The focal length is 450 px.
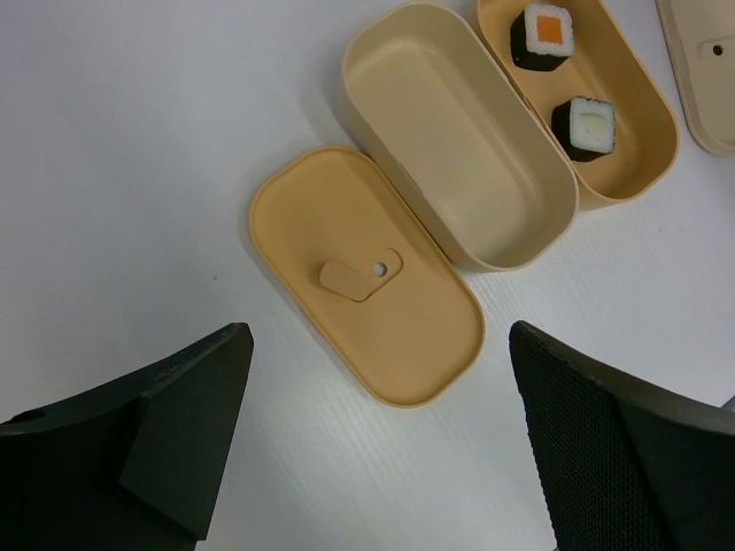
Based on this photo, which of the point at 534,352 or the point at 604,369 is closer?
the point at 604,369

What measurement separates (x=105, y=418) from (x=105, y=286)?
9.39 inches

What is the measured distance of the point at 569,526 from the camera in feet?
0.34

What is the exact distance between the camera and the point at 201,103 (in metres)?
0.30

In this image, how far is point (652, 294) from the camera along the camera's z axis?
0.37 m

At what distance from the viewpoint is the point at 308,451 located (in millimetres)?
298

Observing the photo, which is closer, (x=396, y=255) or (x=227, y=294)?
(x=227, y=294)

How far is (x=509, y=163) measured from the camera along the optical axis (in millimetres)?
342

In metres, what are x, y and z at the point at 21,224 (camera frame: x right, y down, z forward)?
(-0.214, -0.031, 0.269)

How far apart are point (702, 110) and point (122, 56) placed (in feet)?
1.51

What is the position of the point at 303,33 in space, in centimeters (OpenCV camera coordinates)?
(-4.9, -17.2, 31.6)

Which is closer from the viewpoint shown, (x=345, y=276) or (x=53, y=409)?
(x=53, y=409)

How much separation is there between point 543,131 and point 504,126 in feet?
0.11

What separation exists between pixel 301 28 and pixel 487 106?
0.14 metres

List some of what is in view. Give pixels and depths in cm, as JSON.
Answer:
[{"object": "tan lid", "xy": [365, 276], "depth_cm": 31.0}, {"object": "empty tray", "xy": [459, 149], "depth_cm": 33.5}]

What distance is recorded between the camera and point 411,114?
328 mm

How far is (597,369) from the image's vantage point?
10.0 cm

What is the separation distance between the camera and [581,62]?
360 mm
